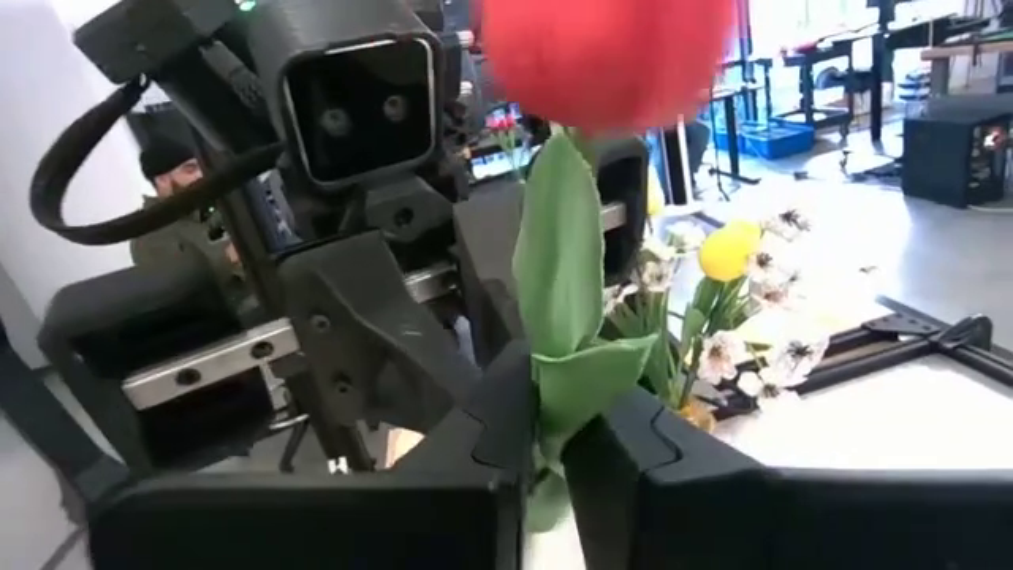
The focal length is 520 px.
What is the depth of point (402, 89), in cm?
14.7
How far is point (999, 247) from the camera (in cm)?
231.8
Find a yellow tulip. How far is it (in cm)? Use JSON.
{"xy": [730, 244], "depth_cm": 38.4}
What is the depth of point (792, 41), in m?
4.214
